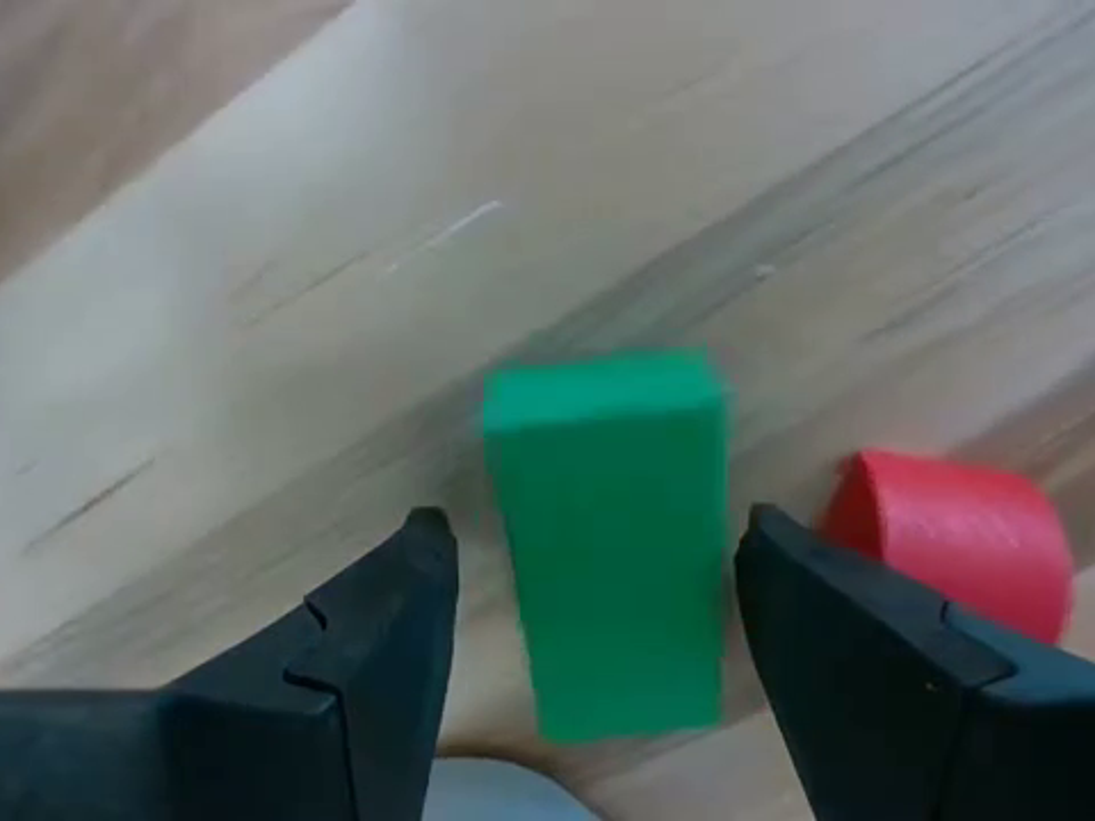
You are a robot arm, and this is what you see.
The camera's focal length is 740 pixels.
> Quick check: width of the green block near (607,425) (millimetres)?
28 millimetres
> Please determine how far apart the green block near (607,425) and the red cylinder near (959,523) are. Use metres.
0.052 metres
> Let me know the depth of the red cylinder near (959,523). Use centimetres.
10.0 centimetres
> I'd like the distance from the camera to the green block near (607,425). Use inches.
3.5 inches
